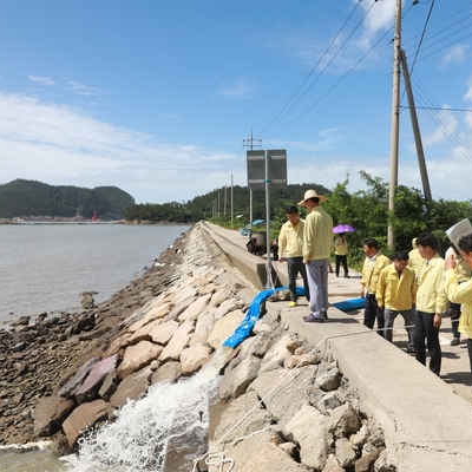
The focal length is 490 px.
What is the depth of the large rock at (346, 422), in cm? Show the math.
Edge pixels: (326, 423), (361, 422)
Physical size ≈ 26.1 cm
Apparent size = √((361 − 326)² + (423 − 422)²) = 35 px
Depth = focal length × physical size / apparent size = 490 × 26.1 / 35 = 365.4 cm
